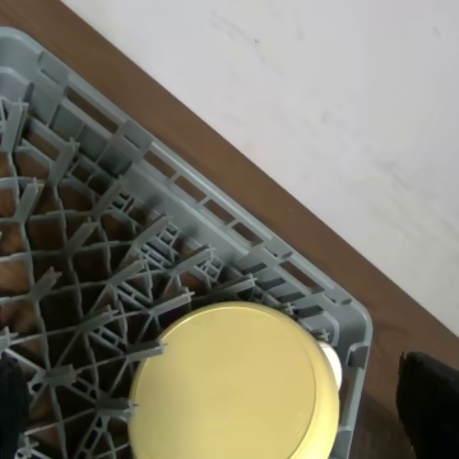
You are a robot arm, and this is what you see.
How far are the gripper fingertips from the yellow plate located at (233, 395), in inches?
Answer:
It's 10.3 inches.
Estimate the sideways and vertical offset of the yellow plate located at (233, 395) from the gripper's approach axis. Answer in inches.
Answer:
Shift 0.9 inches to the right and 7.7 inches down.
